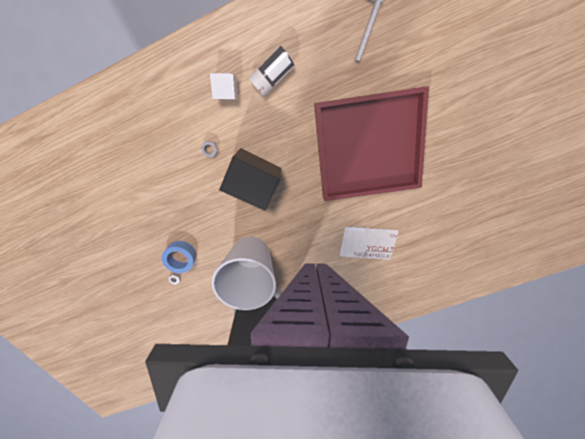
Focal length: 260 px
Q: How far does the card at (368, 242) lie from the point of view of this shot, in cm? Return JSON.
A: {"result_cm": 41.8}
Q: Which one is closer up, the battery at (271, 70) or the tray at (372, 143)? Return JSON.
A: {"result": "battery"}
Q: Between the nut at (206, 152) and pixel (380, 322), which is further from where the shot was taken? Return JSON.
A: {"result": "nut at (206, 152)"}
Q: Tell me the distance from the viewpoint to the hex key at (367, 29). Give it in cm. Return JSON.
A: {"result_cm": 29.6}
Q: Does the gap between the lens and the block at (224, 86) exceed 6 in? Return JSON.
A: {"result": true}
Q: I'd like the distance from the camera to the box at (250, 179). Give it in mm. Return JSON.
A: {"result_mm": 306}
